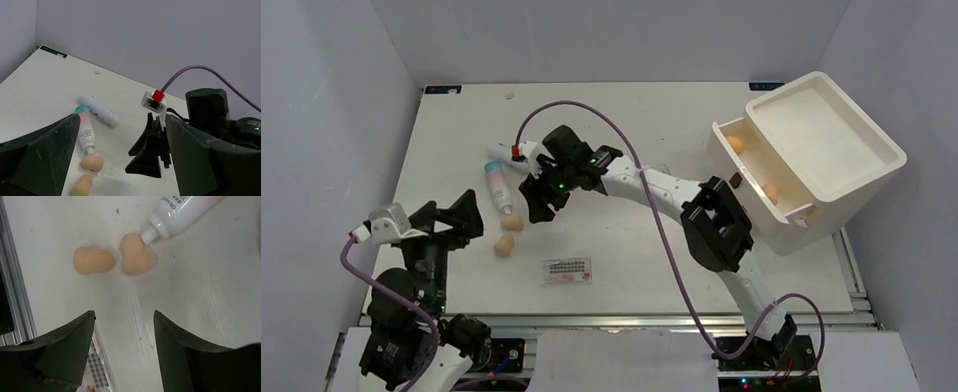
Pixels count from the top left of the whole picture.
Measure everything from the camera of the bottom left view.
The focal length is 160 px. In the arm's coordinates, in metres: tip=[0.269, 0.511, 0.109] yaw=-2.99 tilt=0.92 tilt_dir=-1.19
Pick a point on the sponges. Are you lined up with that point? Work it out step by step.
Sponges: pixel (93, 261)
Spot straight below the gripper: (142, 308)
Error right in the picture ~ -0.060 m
Error up in the picture ~ 0.063 m
Picture right, in the arm's axes = (cos(yaw), sin(yaw)) = (cos(-2.99), sin(-2.99)) = (-0.989, -0.151)
Picture up, in the arm's axes = (-sin(yaw), cos(yaw)) = (0.151, -0.989)
Move = error right * picture right + error up * picture up = -0.060 * (-0.989, -0.151) + 0.063 * (0.151, -0.989) = (0.069, -0.053) m
New position = tip + move = (0.269, 0.511) + (0.069, -0.053) = (0.338, 0.458) m
Distance to move = sqrt(0.069**2 + (-0.053)**2) = 0.087 m
Lined up (within 0.02 m)? 0.087 >= 0.02, so no
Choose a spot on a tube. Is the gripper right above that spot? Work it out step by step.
Tube: pixel (179, 214)
Spot straight below the gripper: (142, 308)
Error right in the picture ~ 0.049 m
Error up in the picture ~ 0.104 m
Picture right, in the arm's axes = (cos(yaw), sin(yaw)) = (cos(-2.99), sin(-2.99)) = (-0.989, -0.151)
Picture up, in the arm's axes = (-sin(yaw), cos(yaw)) = (0.151, -0.989)
Move = error right * picture right + error up * picture up = 0.049 * (-0.989, -0.151) + 0.104 * (0.151, -0.989) = (-0.033, -0.110) m
New position = tip + move = (0.269, 0.511) + (-0.033, -0.110) = (0.236, 0.401) m
Distance to move = sqrt((-0.033)**2 + (-0.110)**2) = 0.115 m
Lined up (within 0.02 m)? 0.115 >= 0.02, so no
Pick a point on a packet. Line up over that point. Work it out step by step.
Packet: pixel (96, 371)
Spot straight below the gripper: (142, 308)
Error right in the picture ~ -0.077 m
Error up in the picture ~ -0.106 m
Picture right, in the arm's axes = (cos(yaw), sin(yaw)) = (cos(-2.99), sin(-2.99)) = (-0.989, -0.151)
Picture up, in the arm's axes = (-sin(yaw), cos(yaw)) = (0.151, -0.989)
Move = error right * picture right + error up * picture up = -0.077 * (-0.989, -0.151) + (-0.106) * (0.151, -0.989) = (0.060, 0.116) m
New position = tip + move = (0.269, 0.511) + (0.060, 0.116) = (0.329, 0.627) m
Distance to move = sqrt(0.060**2 + 0.116**2) = 0.131 m
Lined up before the move (within 0.02 m)? 0.131 >= 0.02, so no
